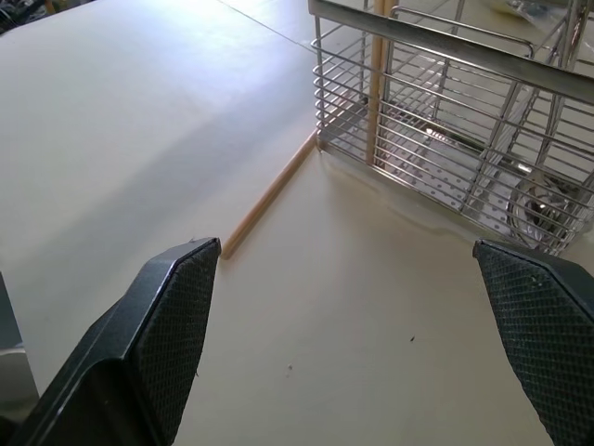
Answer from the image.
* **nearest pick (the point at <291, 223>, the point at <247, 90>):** the point at <291, 223>
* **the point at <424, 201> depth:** 293 millimeters
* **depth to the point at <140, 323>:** 61 millimeters
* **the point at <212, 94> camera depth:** 422 millimeters
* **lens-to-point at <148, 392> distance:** 60 millimeters
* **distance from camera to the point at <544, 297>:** 73 millimeters
